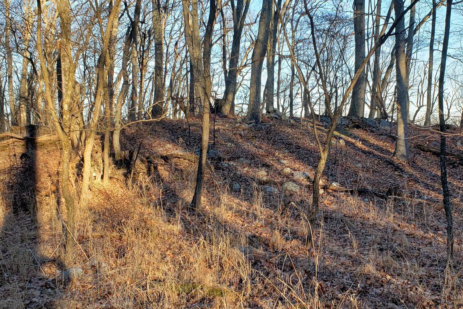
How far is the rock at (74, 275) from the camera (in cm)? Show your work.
Opposite edges: (62, 276), (83, 272)
Physical size ≈ 28.3 cm
Size in pixels = sqrt((83 - 62)^2 + (276 - 272)^2) = 21 px
Focal length ≈ 410 px
Distance = focal length * physical size / size in pixels = 410 * 28.3 / 21 = 552.5 cm
